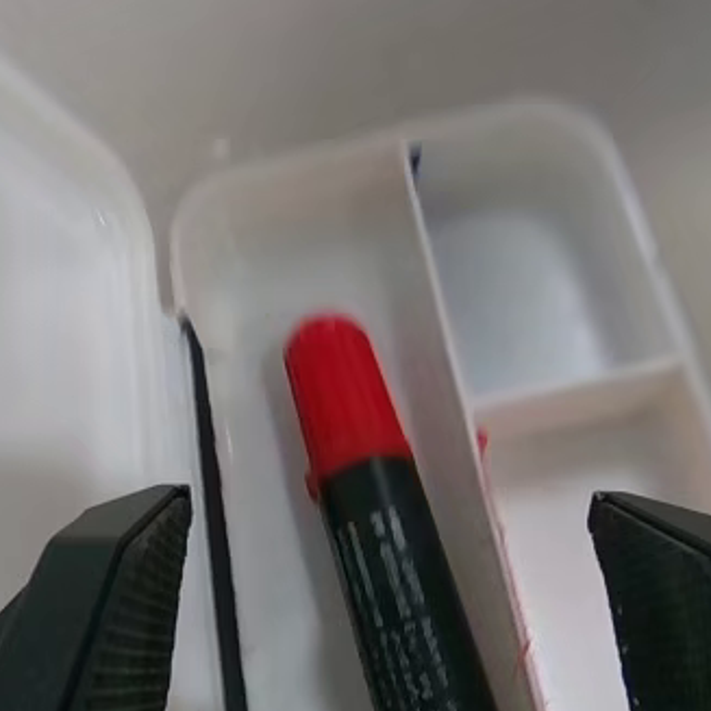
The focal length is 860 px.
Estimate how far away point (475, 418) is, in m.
0.154
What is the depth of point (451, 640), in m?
0.135
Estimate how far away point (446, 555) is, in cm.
15.1
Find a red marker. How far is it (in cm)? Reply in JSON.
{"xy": [388, 585], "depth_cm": 13.8}
